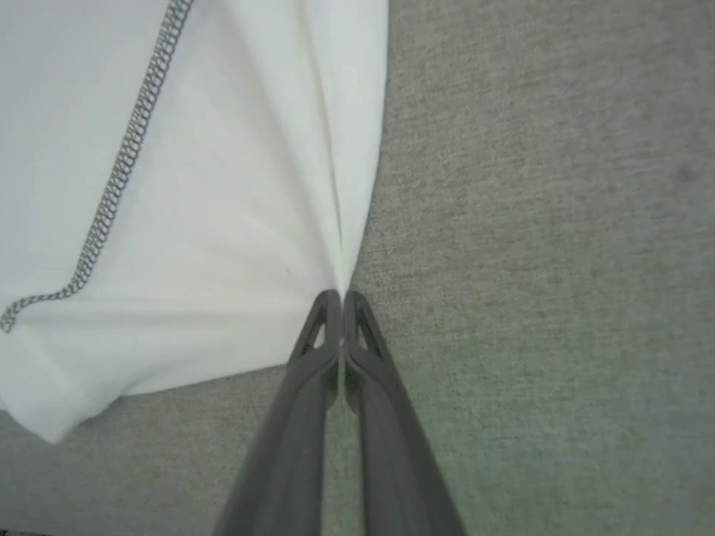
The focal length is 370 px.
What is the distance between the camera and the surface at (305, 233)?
0.114 metres.

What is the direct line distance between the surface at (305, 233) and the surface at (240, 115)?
0.043 metres.

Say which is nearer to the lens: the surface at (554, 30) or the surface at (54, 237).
The surface at (554, 30).

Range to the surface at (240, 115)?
0.112 metres.

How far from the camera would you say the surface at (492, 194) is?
0.109 metres.

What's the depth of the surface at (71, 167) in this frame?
0.121 metres.

